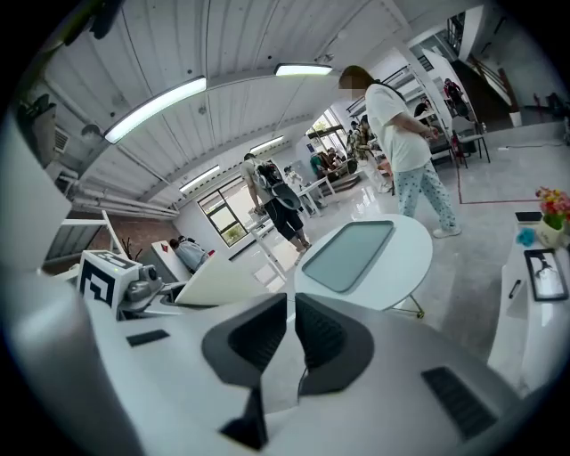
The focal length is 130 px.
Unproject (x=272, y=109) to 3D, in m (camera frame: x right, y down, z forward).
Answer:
(-0.392, -2.771, 2.576)

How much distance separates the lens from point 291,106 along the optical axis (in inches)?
110.04

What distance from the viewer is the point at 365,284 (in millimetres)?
301

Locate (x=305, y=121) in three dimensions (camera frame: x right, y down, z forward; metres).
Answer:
(0.536, -3.438, 3.749)

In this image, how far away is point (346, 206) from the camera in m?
2.834

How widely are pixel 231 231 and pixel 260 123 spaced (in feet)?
11.775

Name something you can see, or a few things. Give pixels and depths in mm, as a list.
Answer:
- tray [346, 253]: 454 mm

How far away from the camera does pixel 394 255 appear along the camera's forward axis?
31.9cm

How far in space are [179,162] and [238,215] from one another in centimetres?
264.9

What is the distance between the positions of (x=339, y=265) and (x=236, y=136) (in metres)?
3.722

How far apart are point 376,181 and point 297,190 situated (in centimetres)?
180.4

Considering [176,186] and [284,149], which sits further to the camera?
[284,149]

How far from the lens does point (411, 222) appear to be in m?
0.375

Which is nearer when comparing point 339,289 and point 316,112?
point 339,289

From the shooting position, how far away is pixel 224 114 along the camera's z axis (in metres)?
1.941

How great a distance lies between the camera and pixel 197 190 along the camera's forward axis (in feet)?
13.384

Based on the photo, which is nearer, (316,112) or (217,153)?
(217,153)

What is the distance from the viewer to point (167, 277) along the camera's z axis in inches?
61.39
